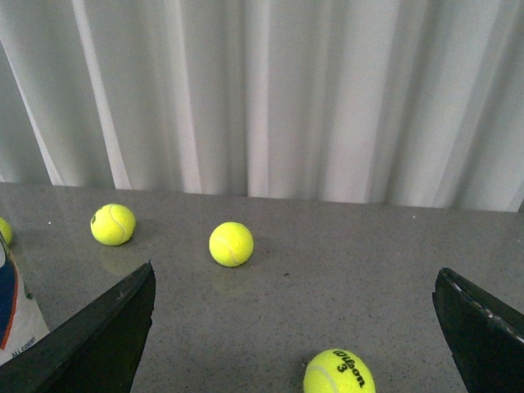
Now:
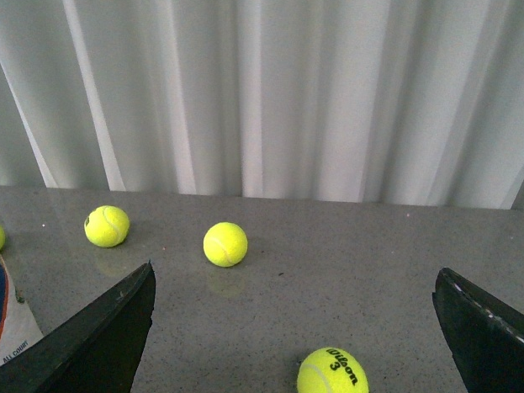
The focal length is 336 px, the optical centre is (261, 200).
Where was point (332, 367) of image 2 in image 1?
[339, 369]
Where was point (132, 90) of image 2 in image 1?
[139, 89]
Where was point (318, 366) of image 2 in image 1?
[325, 368]
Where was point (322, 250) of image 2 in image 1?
[328, 251]
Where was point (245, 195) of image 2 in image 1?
[250, 195]
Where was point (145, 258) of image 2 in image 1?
[149, 257]
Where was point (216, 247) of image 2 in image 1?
[222, 247]
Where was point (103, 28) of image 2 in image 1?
[111, 26]
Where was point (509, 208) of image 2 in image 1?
[516, 211]
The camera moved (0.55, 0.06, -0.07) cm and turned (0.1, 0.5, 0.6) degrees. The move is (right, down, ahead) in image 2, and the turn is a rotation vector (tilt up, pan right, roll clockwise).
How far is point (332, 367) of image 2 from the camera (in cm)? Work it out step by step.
In image 1: (339, 369)
Lens distortion: small
With the camera's turn undone = (339, 369) rotated by (-0.1, -0.5, -0.6) degrees = (338, 369)
Shift in x = 338 - 332 = 6 px, too small to triangulate
Estimated depth ~ 30.6 cm
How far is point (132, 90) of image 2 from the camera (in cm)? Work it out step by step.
In image 1: (139, 89)
Lens distortion: small
With the camera's turn undone = (139, 89) rotated by (-0.1, -0.5, -0.6) degrees = (135, 91)
Shift in x = 135 - 132 = 3 px, too small to triangulate
Estimated depth ~ 65.0 cm
